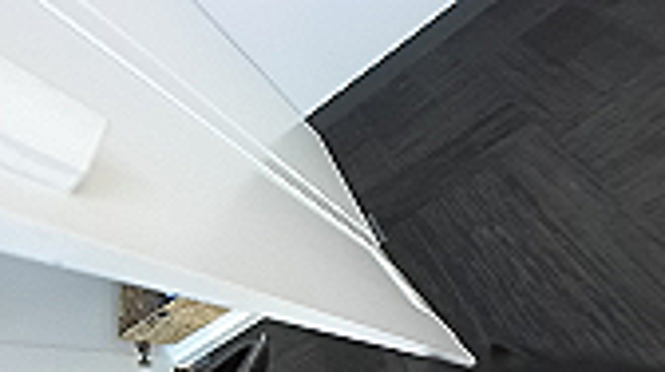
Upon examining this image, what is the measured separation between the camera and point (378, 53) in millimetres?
1268

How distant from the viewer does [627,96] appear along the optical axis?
2.889 feet

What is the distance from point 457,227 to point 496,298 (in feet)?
0.665

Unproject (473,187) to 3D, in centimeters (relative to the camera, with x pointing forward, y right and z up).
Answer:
(96.7, 42.0, 0.3)

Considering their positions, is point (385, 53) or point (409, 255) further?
point (385, 53)

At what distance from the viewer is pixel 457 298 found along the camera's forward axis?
0.862 meters

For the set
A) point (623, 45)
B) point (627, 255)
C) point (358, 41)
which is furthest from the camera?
point (358, 41)

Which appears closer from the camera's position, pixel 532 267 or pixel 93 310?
pixel 532 267

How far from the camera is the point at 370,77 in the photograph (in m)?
1.302

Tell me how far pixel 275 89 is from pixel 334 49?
0.252 m

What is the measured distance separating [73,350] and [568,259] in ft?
4.131

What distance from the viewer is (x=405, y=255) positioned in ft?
3.190

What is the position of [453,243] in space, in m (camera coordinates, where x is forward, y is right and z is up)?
(0.925, 0.349, -0.146)

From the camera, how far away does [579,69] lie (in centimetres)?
97.4

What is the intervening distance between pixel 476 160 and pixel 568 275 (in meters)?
0.373

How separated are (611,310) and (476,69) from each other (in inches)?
30.90

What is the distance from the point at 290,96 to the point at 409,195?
59.2 centimetres

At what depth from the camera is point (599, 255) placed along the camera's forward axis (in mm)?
759

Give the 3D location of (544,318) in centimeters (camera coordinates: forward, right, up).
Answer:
(75.8, 48.8, -28.6)

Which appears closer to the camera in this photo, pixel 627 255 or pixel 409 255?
pixel 627 255

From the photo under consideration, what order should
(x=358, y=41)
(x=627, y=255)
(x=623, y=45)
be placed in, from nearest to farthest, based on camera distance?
1. (x=627, y=255)
2. (x=623, y=45)
3. (x=358, y=41)

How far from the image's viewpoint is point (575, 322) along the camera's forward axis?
2.390 feet

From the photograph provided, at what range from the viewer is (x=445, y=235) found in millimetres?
946
